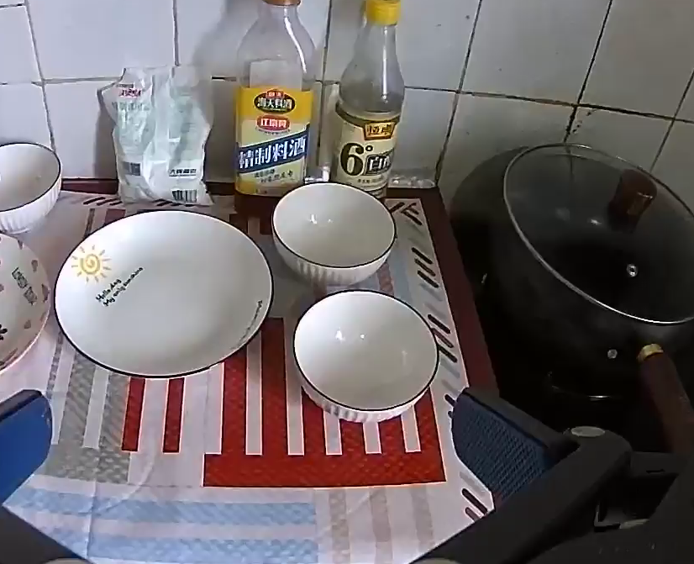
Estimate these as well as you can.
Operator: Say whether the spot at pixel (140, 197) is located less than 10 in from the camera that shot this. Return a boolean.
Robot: false
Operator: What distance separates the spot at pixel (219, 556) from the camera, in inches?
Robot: Estimated at 16.6 in.
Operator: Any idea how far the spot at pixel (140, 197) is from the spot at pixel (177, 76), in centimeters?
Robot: That's roughly 13.8 cm.
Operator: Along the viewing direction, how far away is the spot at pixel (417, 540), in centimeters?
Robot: Approximately 45.6 cm.
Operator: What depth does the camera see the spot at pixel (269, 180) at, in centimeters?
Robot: The depth is 62.3 cm.
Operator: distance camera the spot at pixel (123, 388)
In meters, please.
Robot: Around 0.500 m.
